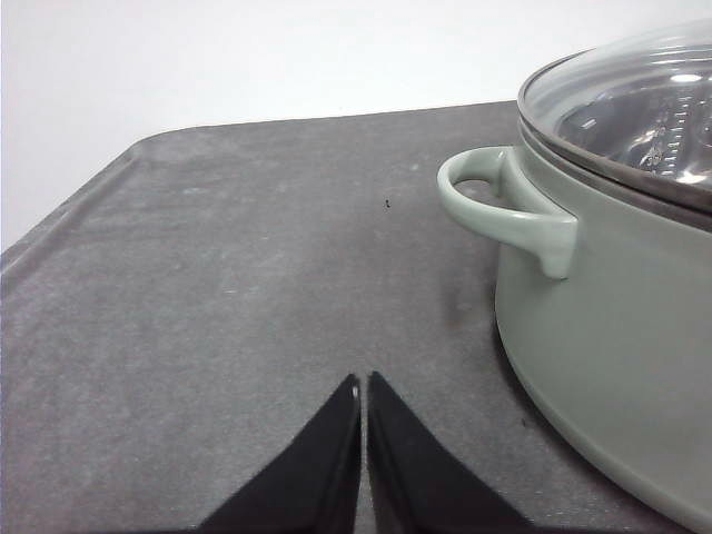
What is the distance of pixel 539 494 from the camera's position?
22.4 centimetres

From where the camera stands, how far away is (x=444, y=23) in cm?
66.2

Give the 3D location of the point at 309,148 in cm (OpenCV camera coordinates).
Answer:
(-7.7, -15.0, 64.5)

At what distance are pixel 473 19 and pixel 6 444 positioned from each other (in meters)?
0.658

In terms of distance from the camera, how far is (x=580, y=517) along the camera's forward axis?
21.3 centimetres

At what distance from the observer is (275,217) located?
48.2 centimetres

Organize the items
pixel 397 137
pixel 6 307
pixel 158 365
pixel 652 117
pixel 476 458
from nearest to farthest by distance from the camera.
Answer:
pixel 476 458 < pixel 652 117 < pixel 158 365 < pixel 6 307 < pixel 397 137

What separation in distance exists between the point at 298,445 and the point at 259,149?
612 mm

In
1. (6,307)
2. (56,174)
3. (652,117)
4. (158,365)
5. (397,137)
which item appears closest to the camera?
(652,117)

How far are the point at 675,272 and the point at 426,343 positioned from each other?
18.1 centimetres

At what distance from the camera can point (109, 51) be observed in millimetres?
685

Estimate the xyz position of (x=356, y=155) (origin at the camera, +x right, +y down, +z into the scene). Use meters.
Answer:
(-0.017, -0.133, 0.606)

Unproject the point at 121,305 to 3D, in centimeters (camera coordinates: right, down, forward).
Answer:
(-18.6, 2.9, 38.0)

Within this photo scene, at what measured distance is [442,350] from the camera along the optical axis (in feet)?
1.003

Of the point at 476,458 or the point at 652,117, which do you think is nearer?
the point at 476,458

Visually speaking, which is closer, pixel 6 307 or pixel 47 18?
pixel 6 307

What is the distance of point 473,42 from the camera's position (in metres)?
0.674

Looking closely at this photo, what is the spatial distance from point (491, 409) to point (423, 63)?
54.8 centimetres

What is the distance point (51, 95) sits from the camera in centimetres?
71.2

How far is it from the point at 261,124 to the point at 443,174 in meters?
0.601

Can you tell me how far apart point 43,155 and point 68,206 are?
27.0 cm

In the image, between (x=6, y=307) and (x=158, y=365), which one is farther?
(x=6, y=307)

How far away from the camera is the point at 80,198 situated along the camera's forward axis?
22.57 inches
